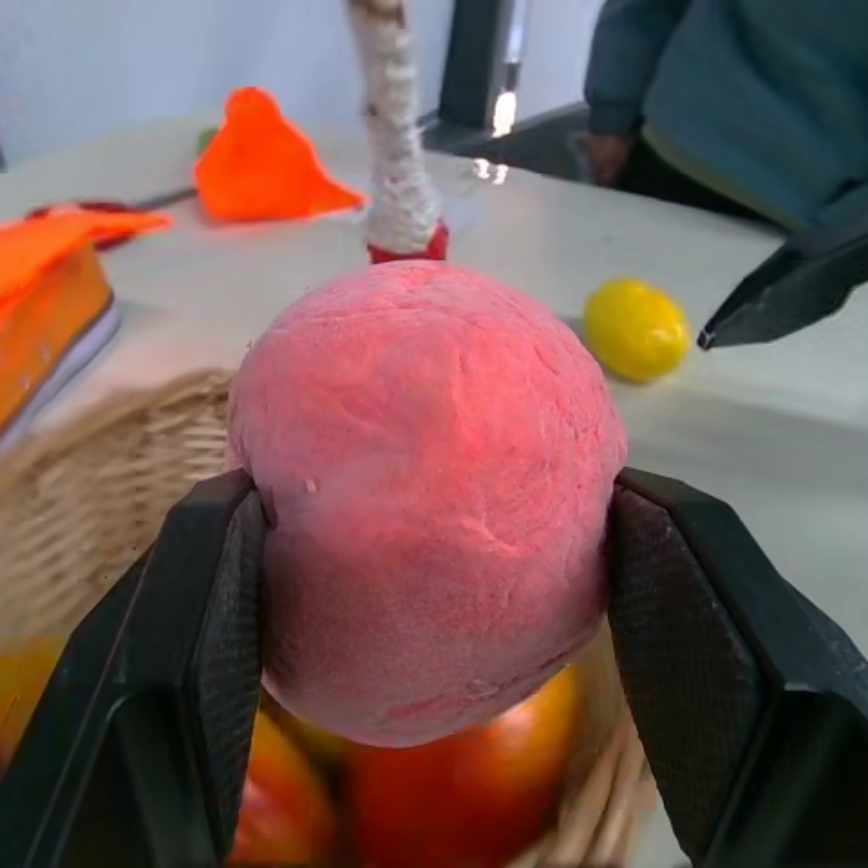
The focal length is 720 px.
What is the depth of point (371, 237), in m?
0.213
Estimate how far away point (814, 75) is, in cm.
62.5
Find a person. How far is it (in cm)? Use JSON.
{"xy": [765, 91], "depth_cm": 65.5}
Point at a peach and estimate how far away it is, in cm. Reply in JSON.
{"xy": [427, 500], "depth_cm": 8.2}
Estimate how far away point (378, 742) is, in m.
0.092
